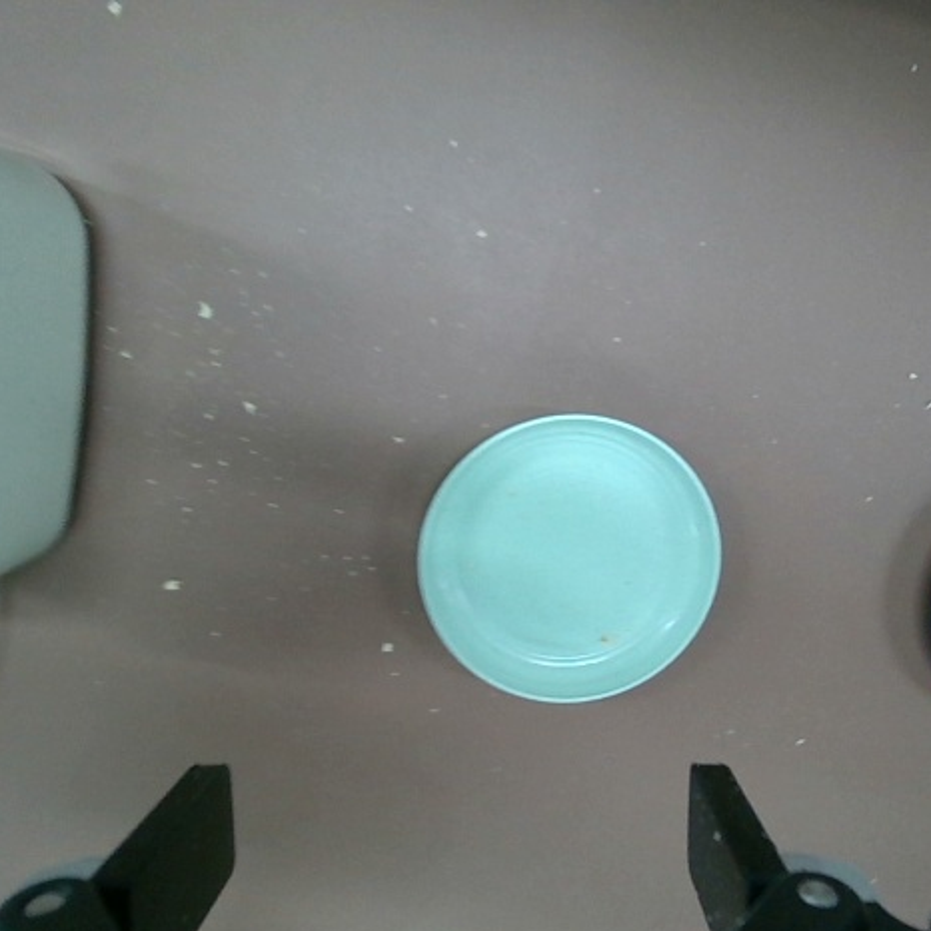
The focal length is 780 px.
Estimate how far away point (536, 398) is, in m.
0.511
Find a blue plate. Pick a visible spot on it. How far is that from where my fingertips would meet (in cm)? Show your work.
Where the fingertips would meet: pixel (463, 780), depth ≈ 16.4 cm
Blue plate: pixel (570, 550), depth ≈ 52.8 cm
Forward = object depth − fingertip depth = 52.8 − 16.4 = 36.4 cm
Right of the fingertips ≈ 5.0 cm
Down from the fingertips ≈ -2.0 cm
Straight-line distance = √(forward² + right² + down²) = √(36.4² + 5.0² + (-2.0)²) = 36.8 cm
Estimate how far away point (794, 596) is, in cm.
55.0
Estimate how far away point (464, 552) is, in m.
0.522
